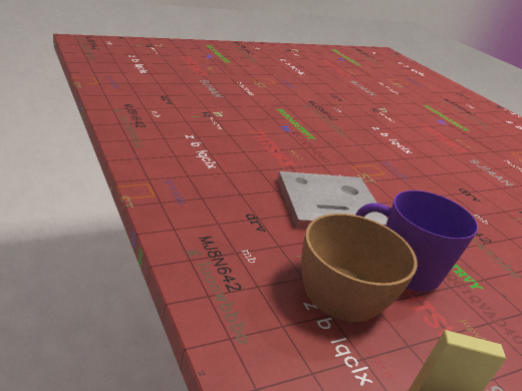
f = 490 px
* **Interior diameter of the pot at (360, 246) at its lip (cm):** 10.2
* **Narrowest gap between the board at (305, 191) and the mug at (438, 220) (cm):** 2.6
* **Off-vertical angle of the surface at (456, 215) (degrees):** 4
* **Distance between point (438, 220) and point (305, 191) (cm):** 16.2
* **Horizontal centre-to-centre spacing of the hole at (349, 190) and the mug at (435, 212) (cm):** 14.1
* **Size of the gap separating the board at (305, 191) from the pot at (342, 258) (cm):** 5.8
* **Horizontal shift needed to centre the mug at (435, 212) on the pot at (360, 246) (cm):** 10.3
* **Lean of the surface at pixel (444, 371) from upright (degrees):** 0
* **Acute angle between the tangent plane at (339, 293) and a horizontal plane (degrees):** 82
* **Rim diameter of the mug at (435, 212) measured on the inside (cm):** 8.4
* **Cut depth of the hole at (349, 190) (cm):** 0.7
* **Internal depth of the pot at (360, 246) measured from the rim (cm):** 6.0
